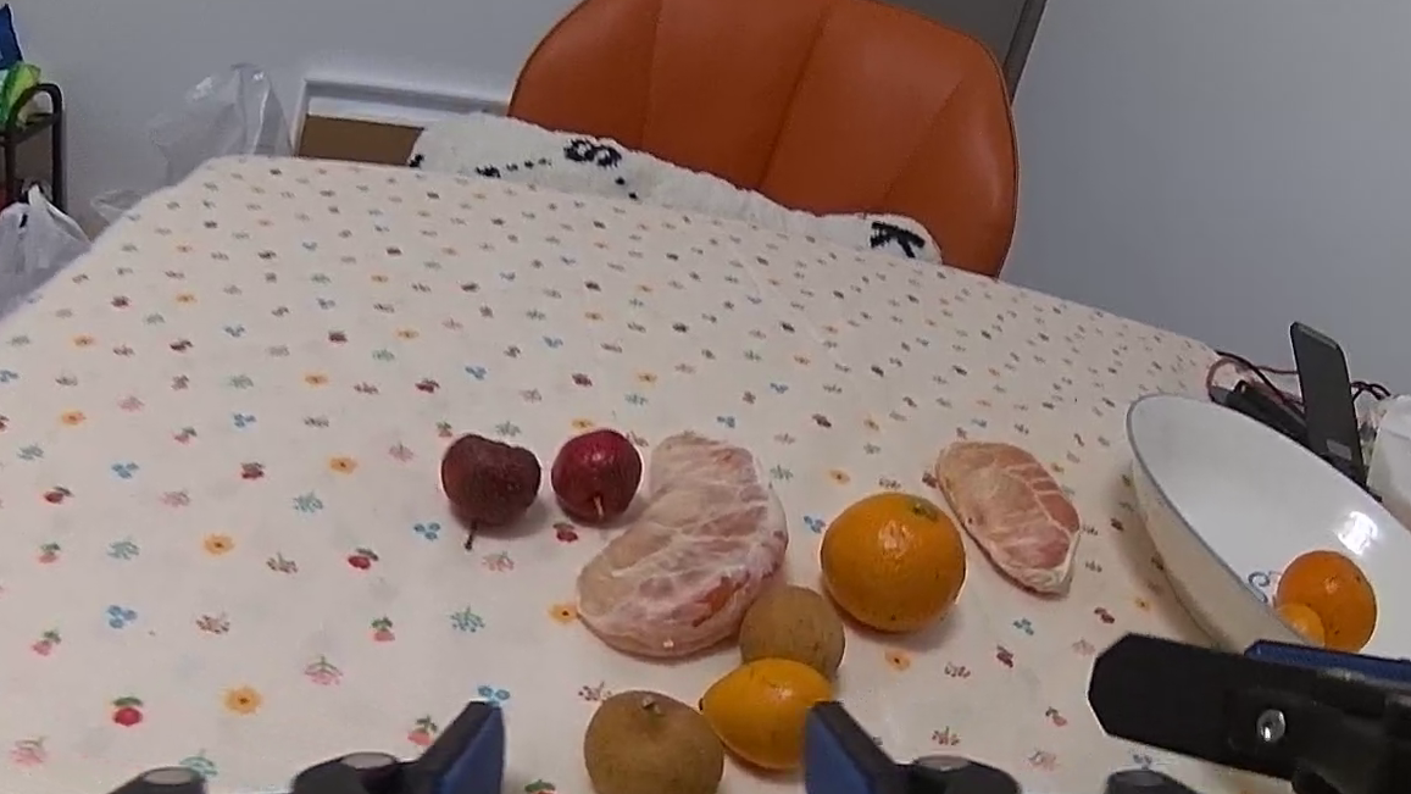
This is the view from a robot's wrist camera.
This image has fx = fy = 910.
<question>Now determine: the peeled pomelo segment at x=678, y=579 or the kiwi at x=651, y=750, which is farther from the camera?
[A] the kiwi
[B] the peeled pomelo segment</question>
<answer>[B] the peeled pomelo segment</answer>
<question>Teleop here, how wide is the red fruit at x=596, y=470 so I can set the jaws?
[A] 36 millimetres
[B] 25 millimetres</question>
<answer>[B] 25 millimetres</answer>
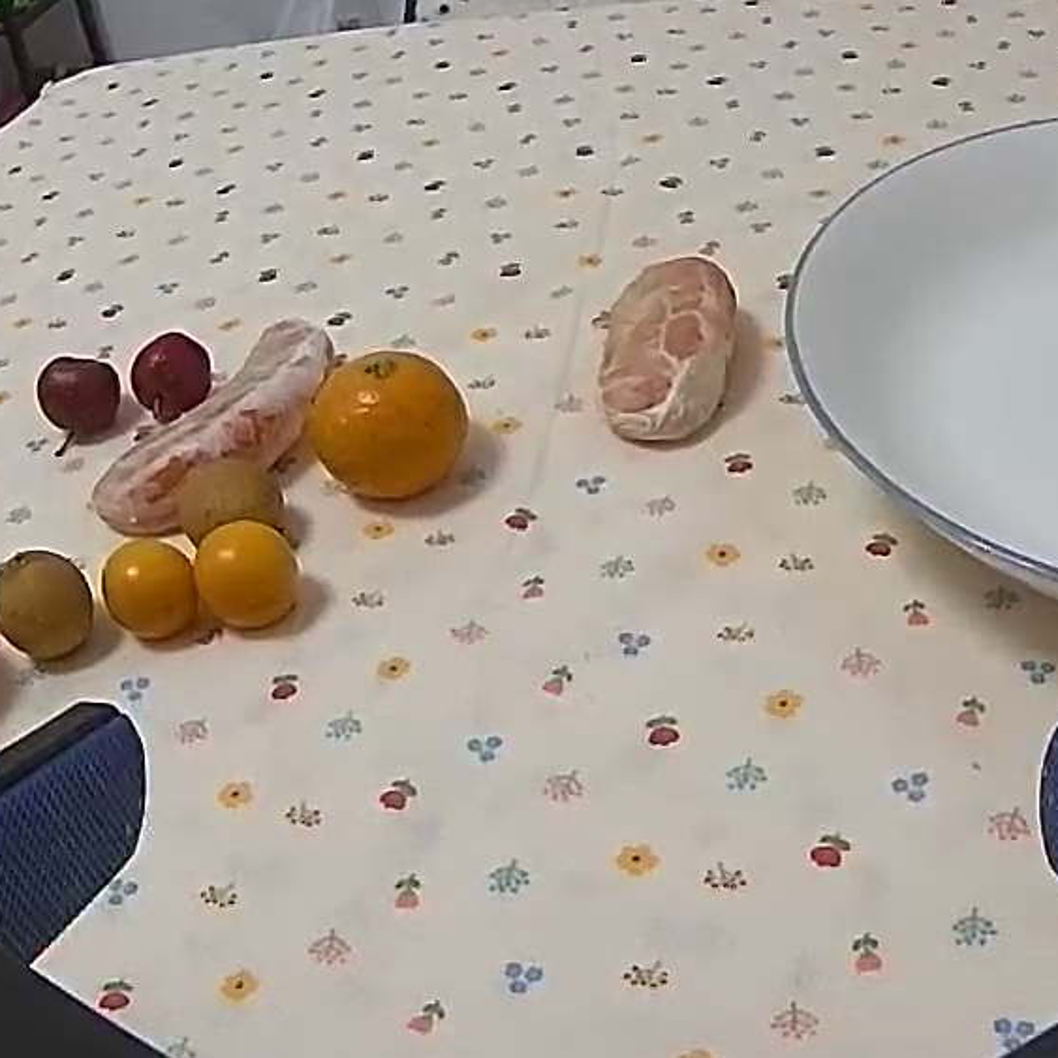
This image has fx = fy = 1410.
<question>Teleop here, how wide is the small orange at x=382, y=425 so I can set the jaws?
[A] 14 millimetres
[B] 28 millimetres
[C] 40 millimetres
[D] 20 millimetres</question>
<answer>[C] 40 millimetres</answer>
